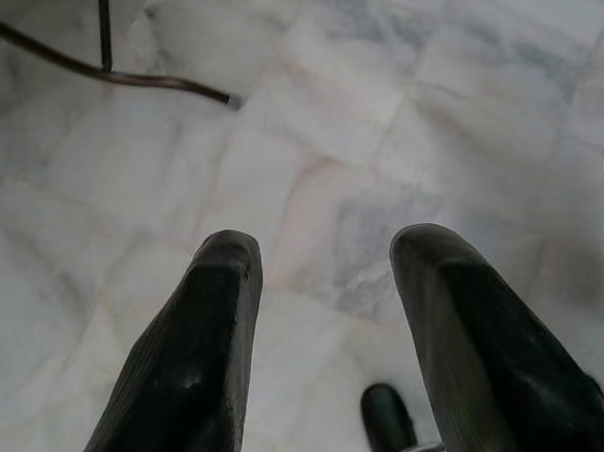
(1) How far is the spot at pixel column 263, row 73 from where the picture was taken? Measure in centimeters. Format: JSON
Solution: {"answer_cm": 81.7}
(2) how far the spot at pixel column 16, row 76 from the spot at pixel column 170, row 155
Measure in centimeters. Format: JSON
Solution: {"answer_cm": 40.4}
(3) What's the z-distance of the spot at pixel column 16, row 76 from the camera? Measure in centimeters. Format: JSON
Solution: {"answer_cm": 87.5}
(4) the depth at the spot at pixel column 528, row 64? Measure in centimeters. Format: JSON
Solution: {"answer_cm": 79.3}
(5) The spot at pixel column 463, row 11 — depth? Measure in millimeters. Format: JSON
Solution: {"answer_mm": 827}
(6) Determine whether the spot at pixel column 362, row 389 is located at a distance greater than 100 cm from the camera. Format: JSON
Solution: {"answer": false}
